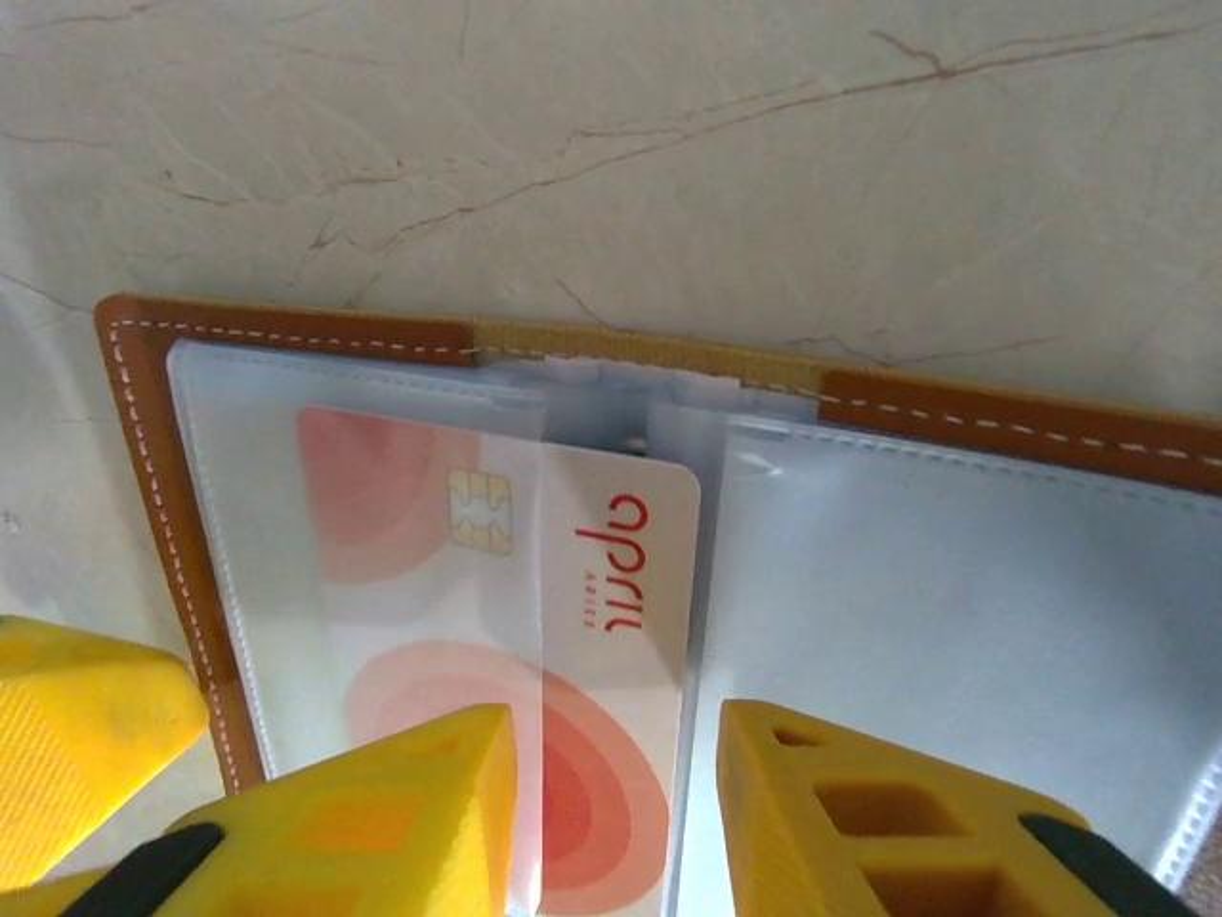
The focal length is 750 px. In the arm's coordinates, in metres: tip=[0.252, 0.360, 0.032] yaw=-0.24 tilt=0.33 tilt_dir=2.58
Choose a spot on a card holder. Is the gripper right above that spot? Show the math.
Card holder: at (1089, 438)
Where the gripper would land: (630, 709)
Error right in the image: about 0.048 m
Error up in the image: about 0.041 m
Image right, in the arm's axes = (cos(yaw), sin(yaw)) = (cos(-0.24), sin(-0.24)) = (0.971, -0.238)
Image up, in the arm's axes = (-sin(yaw), cos(yaw)) = (0.238, 0.971)
Move = error right * image right + error up * image up = 0.048 * (0.971, -0.238) + 0.041 * (0.238, 0.971) = (0.056, 0.028) m
Goal = tip + move = (0.252, 0.360) + (0.056, 0.028) = (0.308, 0.388) m
Distance to move = sqrt(0.056^2 + 0.028^2) = 0.063 m
Lined up (within 0.02 m)? 0.063 >= 0.02, so no
